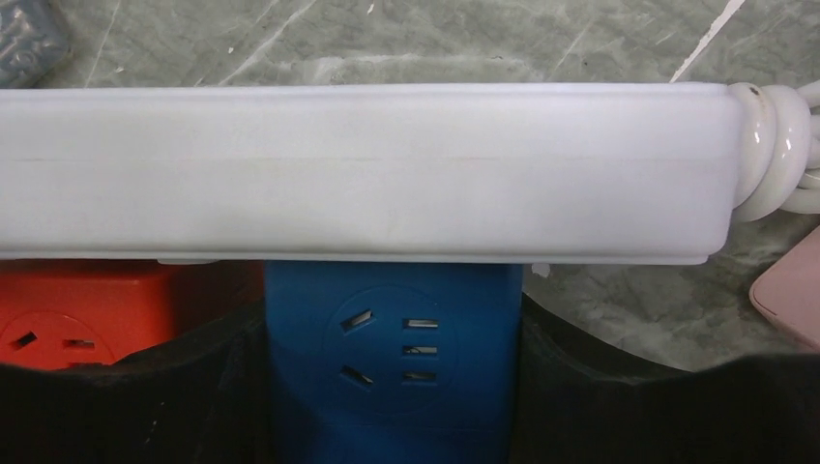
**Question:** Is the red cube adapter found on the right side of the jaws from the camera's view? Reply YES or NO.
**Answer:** NO

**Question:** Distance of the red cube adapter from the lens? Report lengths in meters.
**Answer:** 0.096 meters

